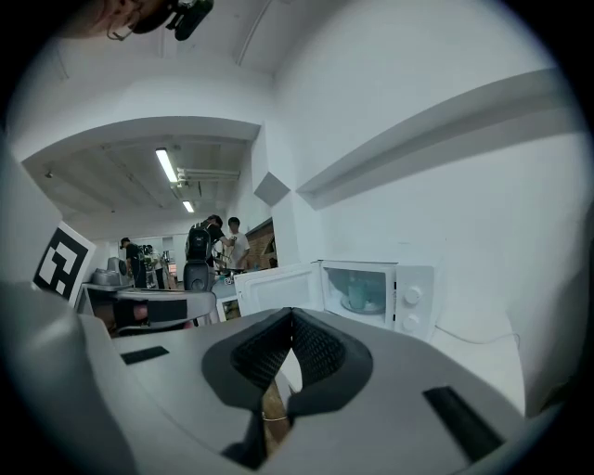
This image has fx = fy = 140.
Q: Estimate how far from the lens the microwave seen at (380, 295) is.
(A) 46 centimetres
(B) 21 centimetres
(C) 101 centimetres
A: A
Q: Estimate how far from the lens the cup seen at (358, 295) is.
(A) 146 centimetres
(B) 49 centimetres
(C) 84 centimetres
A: B
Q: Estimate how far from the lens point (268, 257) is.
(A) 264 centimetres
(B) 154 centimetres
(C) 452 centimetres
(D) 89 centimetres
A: B
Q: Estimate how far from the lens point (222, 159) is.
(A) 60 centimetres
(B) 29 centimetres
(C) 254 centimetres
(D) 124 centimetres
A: C
